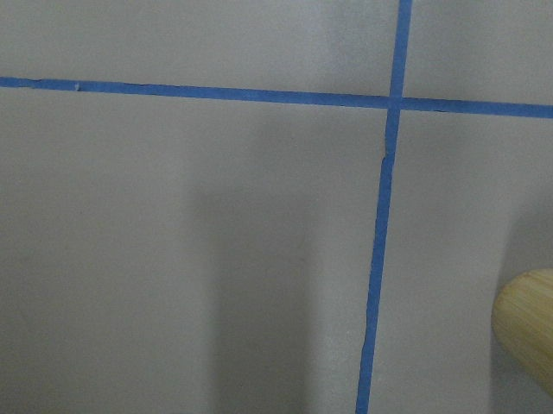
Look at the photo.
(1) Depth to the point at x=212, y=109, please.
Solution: 0.354 m.
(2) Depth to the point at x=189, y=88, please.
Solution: 0.356 m.
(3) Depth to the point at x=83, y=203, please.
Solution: 0.377 m.
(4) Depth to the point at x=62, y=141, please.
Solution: 0.379 m.
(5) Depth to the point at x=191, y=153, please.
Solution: 0.358 m.
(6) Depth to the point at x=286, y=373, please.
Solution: 0.351 m.
